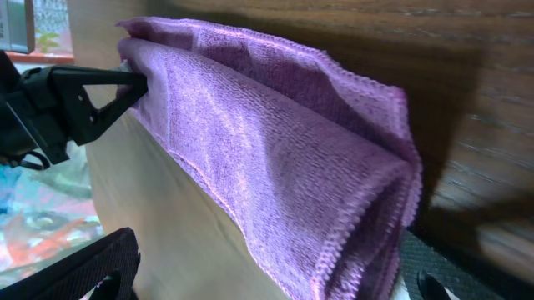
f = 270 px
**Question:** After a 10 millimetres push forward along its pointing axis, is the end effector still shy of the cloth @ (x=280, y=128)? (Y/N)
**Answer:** Y

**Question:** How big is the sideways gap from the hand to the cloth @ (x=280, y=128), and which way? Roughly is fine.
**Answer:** right by 6 millimetres

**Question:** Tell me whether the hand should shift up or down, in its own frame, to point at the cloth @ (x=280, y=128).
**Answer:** up

